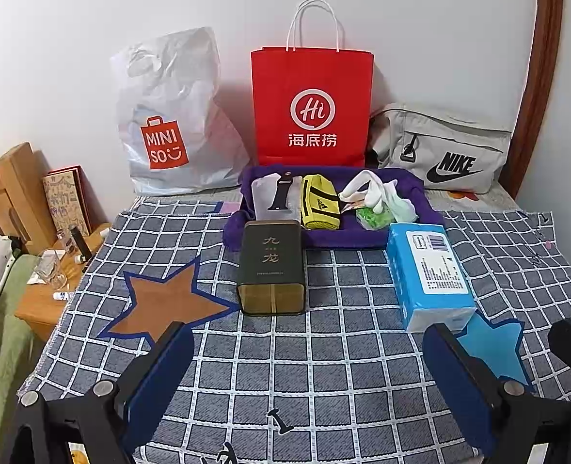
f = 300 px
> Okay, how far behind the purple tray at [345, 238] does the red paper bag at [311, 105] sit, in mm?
around 90 millimeters
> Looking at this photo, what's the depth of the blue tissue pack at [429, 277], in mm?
around 334 millimeters
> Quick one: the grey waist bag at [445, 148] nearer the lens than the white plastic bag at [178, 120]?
no
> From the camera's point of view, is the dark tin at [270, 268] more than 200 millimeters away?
yes
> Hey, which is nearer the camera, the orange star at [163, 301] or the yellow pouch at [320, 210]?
the orange star
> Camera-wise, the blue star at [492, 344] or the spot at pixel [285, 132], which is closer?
the blue star at [492, 344]
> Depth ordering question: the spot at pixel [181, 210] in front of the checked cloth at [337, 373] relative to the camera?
no
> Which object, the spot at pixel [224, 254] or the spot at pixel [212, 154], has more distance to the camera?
the spot at pixel [212, 154]
